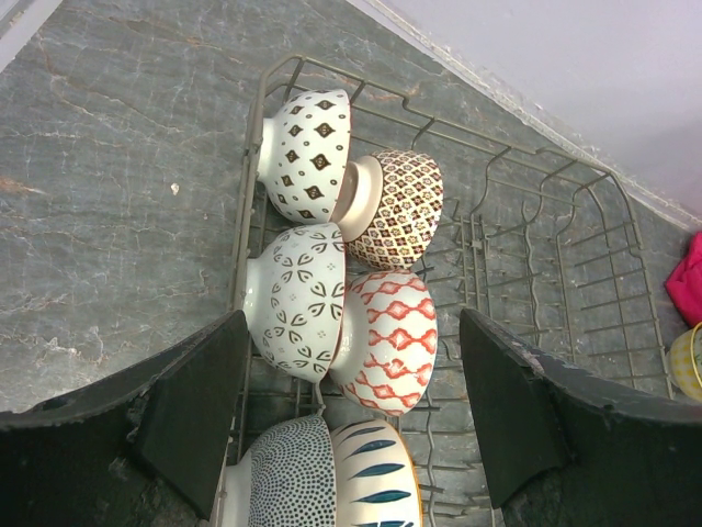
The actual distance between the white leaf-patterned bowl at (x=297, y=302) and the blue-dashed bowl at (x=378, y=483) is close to 0.122 meters.
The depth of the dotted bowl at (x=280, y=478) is 0.238 meters.
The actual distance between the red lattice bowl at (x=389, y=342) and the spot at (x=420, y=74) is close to 0.392 meters.
